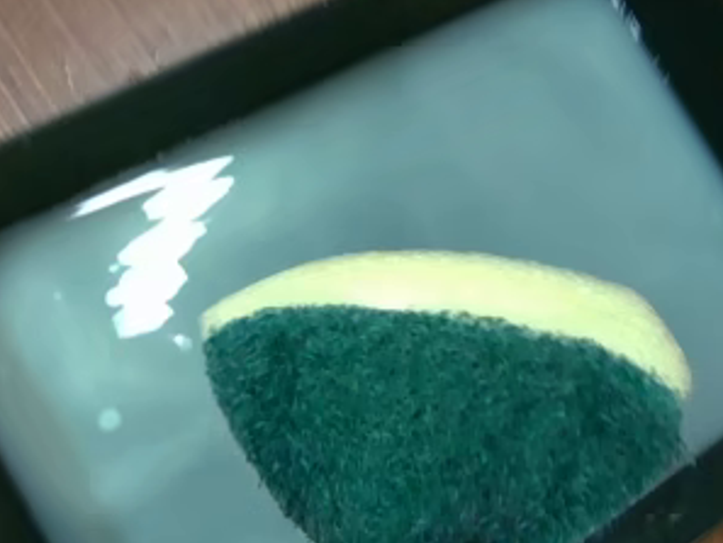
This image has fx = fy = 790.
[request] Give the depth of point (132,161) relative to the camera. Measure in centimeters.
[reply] Point (132,161) appears at a camera distance of 24.7 cm.
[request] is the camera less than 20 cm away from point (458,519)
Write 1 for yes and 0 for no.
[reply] 1
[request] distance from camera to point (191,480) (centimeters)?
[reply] The z-distance from the camera to point (191,480) is 23.1 cm.
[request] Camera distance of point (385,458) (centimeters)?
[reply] The distance between the lens and point (385,458) is 8.3 cm.
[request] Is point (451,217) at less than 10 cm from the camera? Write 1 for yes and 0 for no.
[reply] 0
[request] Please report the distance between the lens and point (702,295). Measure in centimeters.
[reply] Along the camera's viewing axis, point (702,295) is 26.8 cm out.
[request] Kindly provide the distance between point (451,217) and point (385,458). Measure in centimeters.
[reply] Going straight from point (451,217) to point (385,458) covers 18.6 cm.
